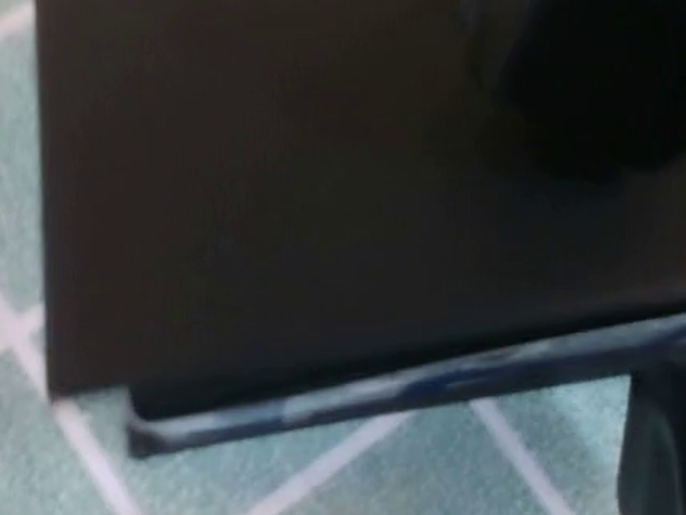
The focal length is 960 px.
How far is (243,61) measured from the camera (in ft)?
0.399

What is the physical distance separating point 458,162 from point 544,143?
0.012m

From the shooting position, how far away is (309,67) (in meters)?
0.122

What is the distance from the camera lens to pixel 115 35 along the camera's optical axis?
0.121m

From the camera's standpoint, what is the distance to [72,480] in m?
0.141

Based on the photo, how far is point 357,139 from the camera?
120mm

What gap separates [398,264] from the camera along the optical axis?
116mm

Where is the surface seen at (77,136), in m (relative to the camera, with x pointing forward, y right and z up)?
(0.117, -0.032, 0.015)

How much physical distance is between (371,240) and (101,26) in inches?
1.72

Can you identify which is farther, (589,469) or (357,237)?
(589,469)

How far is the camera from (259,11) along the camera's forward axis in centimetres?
12.4

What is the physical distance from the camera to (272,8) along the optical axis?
124 millimetres

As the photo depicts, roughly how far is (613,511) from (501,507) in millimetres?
17

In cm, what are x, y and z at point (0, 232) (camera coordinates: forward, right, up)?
(14.9, -5.3, 0.4)

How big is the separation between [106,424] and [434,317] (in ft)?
0.184

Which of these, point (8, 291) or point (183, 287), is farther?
point (8, 291)

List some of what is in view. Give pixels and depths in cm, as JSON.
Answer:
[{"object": "black lid", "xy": [314, 123], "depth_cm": 12.0}]
